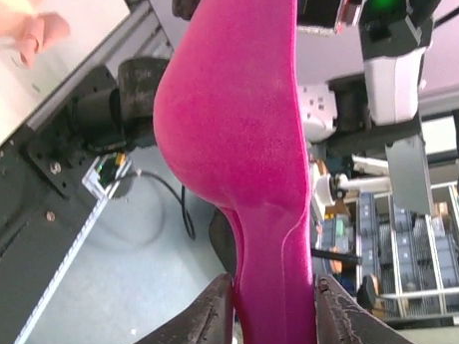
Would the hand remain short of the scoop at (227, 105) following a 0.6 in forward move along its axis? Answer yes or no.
yes
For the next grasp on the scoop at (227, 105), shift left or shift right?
left
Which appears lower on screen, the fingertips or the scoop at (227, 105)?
the fingertips
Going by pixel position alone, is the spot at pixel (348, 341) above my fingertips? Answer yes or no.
no
